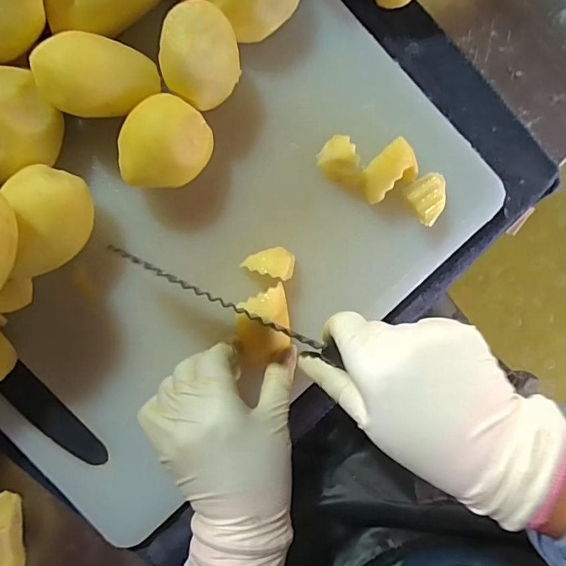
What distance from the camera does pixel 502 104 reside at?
33.6 centimetres

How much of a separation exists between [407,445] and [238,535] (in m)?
0.110

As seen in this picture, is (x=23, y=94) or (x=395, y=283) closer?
(x=23, y=94)

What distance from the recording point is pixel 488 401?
0.222m

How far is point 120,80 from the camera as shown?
0.888 ft

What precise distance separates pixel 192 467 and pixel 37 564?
211mm

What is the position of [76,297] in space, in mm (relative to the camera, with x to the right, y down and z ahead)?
(-150, 10, 323)

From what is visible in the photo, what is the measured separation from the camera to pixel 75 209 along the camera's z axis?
28.2 centimetres

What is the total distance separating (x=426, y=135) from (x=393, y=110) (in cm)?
3.0

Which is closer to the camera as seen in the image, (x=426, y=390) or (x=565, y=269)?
(x=426, y=390)

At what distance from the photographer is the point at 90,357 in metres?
0.331

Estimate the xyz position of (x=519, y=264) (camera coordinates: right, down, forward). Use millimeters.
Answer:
(454, -35, 856)

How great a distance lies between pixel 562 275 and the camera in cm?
85.3

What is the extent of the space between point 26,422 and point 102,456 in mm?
62

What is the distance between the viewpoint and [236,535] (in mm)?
251

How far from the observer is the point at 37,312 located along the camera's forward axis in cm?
31.8

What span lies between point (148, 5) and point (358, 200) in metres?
0.187

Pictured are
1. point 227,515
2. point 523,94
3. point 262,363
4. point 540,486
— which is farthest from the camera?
point 523,94

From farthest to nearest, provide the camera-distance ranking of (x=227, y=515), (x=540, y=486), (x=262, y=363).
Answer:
1. (x=262, y=363)
2. (x=227, y=515)
3. (x=540, y=486)

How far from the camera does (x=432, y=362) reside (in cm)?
22.4

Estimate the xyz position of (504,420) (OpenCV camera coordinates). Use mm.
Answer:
(107, 67, 216)

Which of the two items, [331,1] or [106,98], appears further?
[331,1]

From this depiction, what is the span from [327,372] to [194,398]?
3.16 inches
